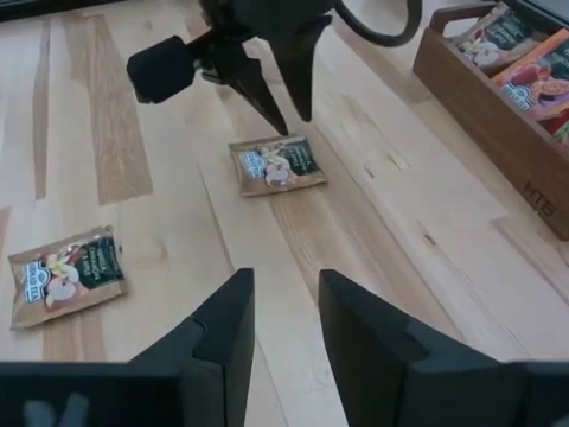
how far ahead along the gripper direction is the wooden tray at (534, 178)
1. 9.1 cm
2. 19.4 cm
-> 2
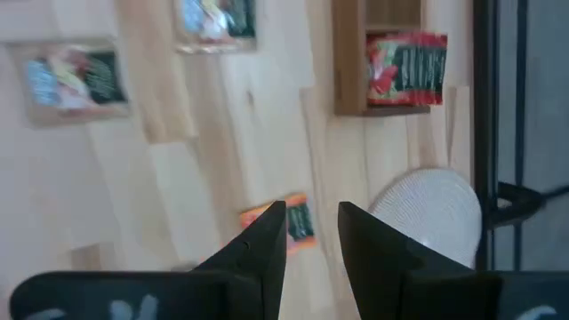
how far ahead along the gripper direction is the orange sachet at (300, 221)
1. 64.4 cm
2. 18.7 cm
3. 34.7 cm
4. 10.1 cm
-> 2
